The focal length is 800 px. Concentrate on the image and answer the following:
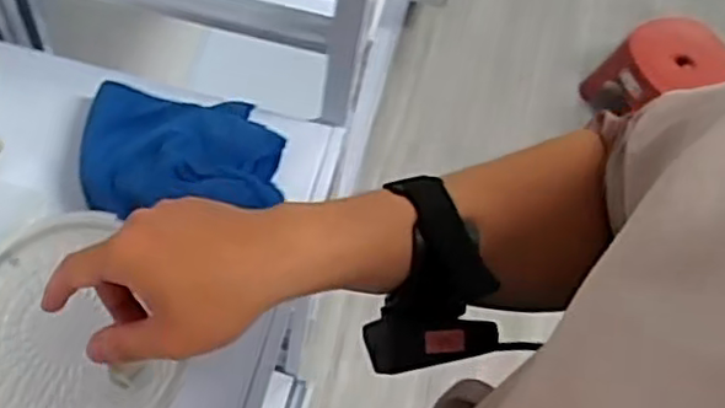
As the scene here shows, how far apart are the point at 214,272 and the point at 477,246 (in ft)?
0.47

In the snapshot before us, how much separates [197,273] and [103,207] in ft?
0.75

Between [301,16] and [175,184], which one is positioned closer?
[175,184]

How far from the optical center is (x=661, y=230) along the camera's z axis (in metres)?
0.32

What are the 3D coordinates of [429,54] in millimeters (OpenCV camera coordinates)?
(164, -399, 2193)

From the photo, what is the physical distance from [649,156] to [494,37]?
1833mm

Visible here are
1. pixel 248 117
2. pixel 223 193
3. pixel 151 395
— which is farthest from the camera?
pixel 248 117

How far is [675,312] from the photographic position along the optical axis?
291 millimetres

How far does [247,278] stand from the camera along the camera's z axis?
1.407ft

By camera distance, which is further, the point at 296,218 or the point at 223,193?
the point at 223,193

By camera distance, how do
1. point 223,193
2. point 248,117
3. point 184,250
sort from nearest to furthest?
point 184,250 → point 223,193 → point 248,117

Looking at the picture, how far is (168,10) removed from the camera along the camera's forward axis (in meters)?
0.67

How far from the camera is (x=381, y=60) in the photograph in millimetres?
1884

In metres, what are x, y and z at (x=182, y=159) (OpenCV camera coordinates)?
(-0.144, -0.036, 0.624)

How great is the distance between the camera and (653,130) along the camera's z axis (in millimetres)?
456

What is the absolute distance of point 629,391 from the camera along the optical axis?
296mm

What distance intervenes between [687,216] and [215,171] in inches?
15.47

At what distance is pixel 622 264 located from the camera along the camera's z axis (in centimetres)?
32.5

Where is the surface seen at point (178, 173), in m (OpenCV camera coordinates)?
(-0.144, -0.023, 0.611)

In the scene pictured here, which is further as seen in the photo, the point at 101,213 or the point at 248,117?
the point at 248,117

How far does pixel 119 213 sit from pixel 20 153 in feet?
0.55

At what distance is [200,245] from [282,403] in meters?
1.11

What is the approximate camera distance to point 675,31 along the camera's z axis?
185.6 centimetres
